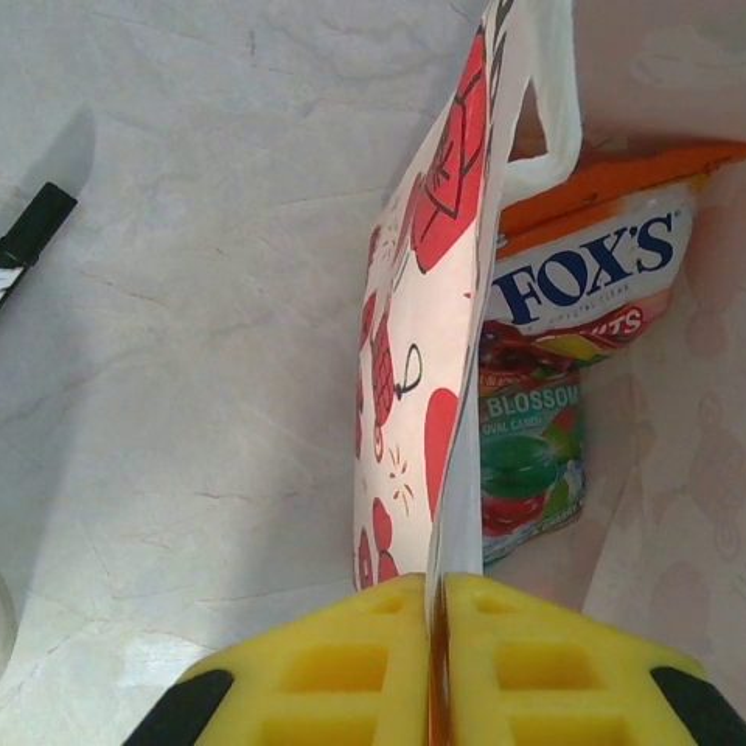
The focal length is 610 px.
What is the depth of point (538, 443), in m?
0.30
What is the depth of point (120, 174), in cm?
29.6
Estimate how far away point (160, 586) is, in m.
0.30
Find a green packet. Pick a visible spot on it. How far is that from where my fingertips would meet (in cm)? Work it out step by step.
Where the fingertips would meet: pixel (439, 606), depth: about 9.3 cm
Green packet: pixel (530, 418), depth: about 30.0 cm
Ahead = object depth - fingertip depth = 30.0 - 9.3 = 20.7 cm
Right of the fingertips: about 4.7 cm
Down from the fingertips: about -1.4 cm
Distance = sqrt(ahead^2 + right^2 + down^2) = sqrt(20.7^2 + 4.7^2 + (-1.4)^2) = 21.3 cm
